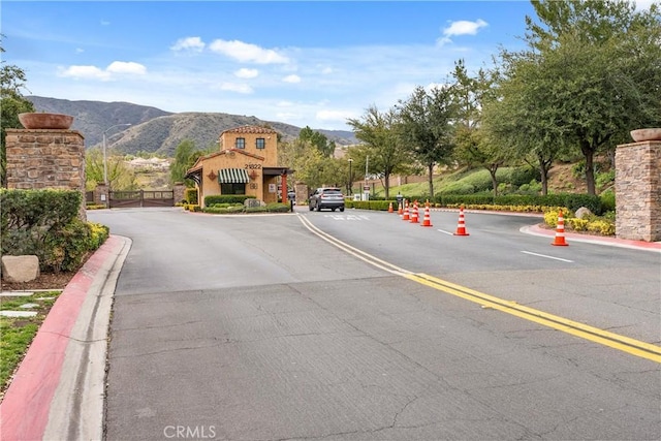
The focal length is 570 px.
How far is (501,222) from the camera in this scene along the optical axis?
2625cm

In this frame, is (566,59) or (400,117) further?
(400,117)

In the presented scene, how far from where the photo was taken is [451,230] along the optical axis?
68.6ft

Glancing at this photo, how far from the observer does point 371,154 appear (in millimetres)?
51188

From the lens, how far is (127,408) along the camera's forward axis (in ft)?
14.4

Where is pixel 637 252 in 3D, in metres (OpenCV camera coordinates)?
(7.78, 0.81, 14.42)

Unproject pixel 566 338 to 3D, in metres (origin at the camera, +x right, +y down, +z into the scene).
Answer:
(2.52, 1.26, 6.08)

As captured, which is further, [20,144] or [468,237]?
[468,237]

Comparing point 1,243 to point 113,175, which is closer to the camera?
point 1,243

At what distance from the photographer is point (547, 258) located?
12.7 metres

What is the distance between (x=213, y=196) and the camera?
39812 millimetres

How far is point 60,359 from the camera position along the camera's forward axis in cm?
559

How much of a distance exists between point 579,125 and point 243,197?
2391cm

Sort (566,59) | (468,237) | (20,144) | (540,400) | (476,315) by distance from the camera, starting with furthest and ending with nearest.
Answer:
1. (566,59)
2. (468,237)
3. (20,144)
4. (476,315)
5. (540,400)

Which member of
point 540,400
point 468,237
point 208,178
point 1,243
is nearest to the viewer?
point 540,400

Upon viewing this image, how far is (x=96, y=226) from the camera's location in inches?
683

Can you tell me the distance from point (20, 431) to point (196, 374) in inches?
58.4

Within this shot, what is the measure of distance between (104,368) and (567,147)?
2443 cm

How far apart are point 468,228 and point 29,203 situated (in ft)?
53.2

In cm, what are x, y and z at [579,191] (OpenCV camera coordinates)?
(1861, -216, 4250)

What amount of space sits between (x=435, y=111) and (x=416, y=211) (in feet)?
70.8

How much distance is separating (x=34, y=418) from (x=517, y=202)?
108ft

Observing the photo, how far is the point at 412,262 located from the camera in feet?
39.6
